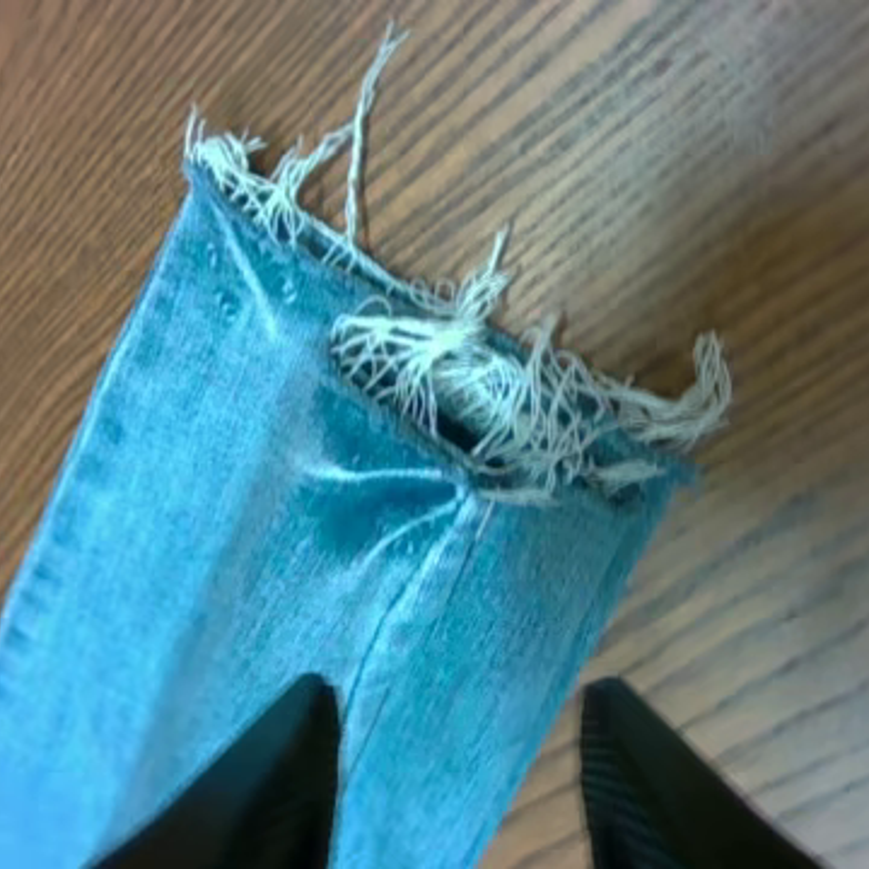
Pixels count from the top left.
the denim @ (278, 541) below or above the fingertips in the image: above
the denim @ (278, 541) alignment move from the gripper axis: 45 millimeters to the left and 36 millimeters down
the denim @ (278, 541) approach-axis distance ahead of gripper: 96 millimeters
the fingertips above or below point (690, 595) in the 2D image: below
